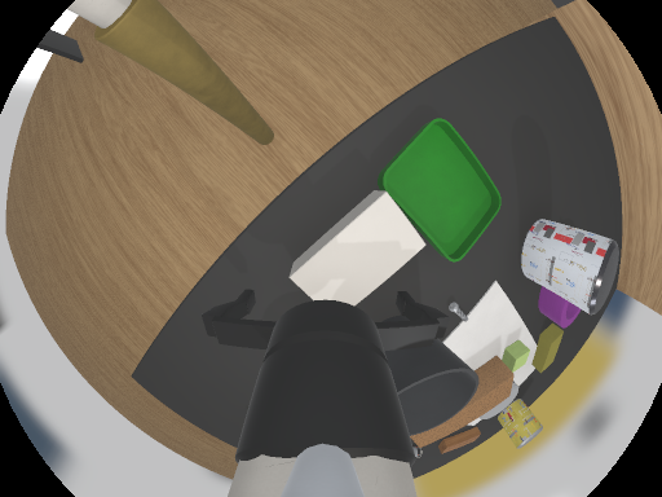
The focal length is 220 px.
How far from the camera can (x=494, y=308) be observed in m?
0.203

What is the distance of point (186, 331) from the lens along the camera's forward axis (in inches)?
7.41

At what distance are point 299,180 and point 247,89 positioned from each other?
3.668ft

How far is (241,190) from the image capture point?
1.020m

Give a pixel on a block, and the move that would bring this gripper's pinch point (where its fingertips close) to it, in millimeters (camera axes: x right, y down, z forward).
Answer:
(358, 251), offset (22, -35, -20)

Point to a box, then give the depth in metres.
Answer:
[484,400], 0.191 metres

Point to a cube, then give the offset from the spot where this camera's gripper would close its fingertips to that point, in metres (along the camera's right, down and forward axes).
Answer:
(516,355), offset (0.260, 0.110, 0.043)

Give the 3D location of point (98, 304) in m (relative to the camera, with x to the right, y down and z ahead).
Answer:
(-2.049, 0.497, 1.139)

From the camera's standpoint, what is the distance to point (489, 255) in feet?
0.608

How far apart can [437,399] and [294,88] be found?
1.221m

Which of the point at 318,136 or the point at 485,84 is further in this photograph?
the point at 318,136

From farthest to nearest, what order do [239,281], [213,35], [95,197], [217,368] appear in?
[95,197] > [213,35] > [217,368] > [239,281]

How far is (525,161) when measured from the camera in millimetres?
160

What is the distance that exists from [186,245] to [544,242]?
1383 mm

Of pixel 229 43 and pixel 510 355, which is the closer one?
pixel 510 355

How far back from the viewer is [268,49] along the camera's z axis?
812 mm

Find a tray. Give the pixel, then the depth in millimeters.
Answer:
(442,189), 162 millimeters

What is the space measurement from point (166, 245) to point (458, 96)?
4.690 feet

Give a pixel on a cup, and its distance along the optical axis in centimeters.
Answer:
(433, 392), 15.6 centimeters

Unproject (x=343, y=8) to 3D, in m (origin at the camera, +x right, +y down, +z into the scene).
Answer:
(0.071, -1.392, 0.742)

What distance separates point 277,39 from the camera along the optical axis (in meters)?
0.794

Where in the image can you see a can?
(564,262)

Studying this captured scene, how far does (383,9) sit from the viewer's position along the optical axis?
0.746 m
